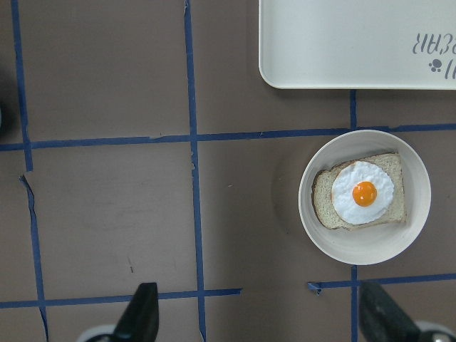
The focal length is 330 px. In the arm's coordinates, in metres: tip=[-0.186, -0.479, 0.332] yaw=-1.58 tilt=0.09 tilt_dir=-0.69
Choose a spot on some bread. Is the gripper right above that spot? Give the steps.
Bread: pixel (388, 162)
Going straight down, the gripper lands at: (227, 201)
Offset right in the image: about 0.237 m
Offset up in the image: about 0.054 m
Image right, in the arm's axes = (cos(yaw), sin(yaw)) = (cos(-1.58), sin(-1.58)) = (-0.009, -1.000)
Image up, in the arm's axes = (-sin(yaw), cos(yaw)) = (1.000, -0.009)
Move = offset right * image right + offset up * image up = 0.237 * (-0.009, -1.000) + 0.054 * (1.000, -0.009) = (0.052, -0.237) m
Target = tip + move = (-0.186, -0.479) + (0.052, -0.237) = (-0.134, -0.716) m
Distance to move = sqrt(0.052^2 + (-0.237)^2) = 0.243 m
Lined up (within 0.02 m)? 0.243 >= 0.02, so no
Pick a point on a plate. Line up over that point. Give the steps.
Plate: pixel (371, 245)
Going straight down, the gripper lands at: (227, 201)
Offset right in the image: about 0.219 m
Offset up in the image: about -0.073 m
Image right, in the arm's axes = (cos(yaw), sin(yaw)) = (cos(-1.58), sin(-1.58)) = (-0.009, -1.000)
Image up, in the arm's axes = (-sin(yaw), cos(yaw)) = (1.000, -0.009)
Move = offset right * image right + offset up * image up = 0.219 * (-0.009, -1.000) + (-0.073) * (1.000, -0.009) = (-0.075, -0.218) m
Target = tip + move = (-0.186, -0.479) + (-0.075, -0.218) = (-0.261, -0.697) m
Distance to move = sqrt((-0.075)^2 + (-0.218)^2) = 0.231 m
Already lined up (within 0.02 m)? 0.231 >= 0.02, so no
